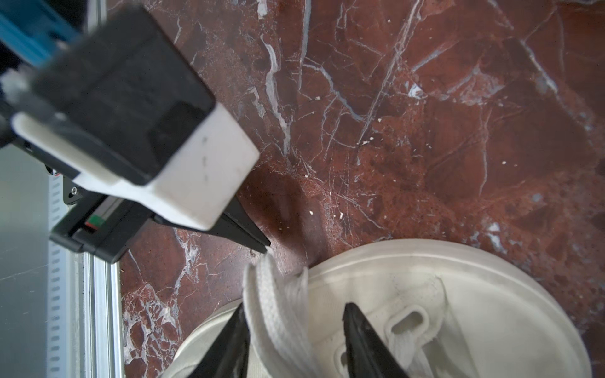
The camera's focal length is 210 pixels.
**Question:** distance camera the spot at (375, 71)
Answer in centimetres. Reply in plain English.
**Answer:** From where the picture was taken, the spot at (375, 71) is about 18.3 centimeters away.

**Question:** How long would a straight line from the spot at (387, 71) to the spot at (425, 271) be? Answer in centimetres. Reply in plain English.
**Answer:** The vector from the spot at (387, 71) to the spot at (425, 271) has a length of 14.9 centimeters.

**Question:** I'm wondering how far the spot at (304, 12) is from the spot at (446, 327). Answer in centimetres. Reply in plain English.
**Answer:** As the crow flies, the spot at (446, 327) to the spot at (304, 12) is 26.2 centimeters.

